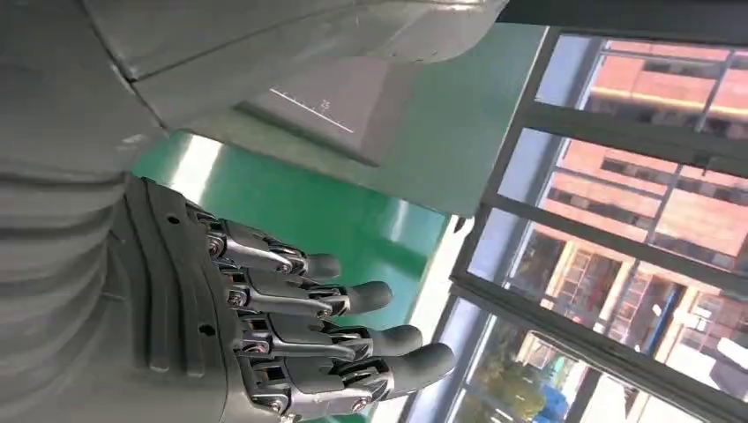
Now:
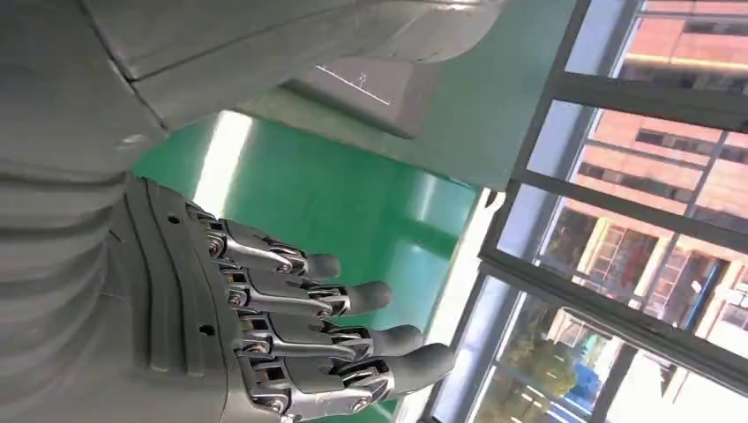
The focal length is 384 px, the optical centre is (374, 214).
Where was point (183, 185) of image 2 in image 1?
hidden
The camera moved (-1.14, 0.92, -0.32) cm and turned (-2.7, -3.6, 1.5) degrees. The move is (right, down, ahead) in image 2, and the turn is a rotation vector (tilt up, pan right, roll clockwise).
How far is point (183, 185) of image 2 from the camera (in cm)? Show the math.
In image 1: hidden, so can't triangulate
Depth by eye: about 26.5 cm
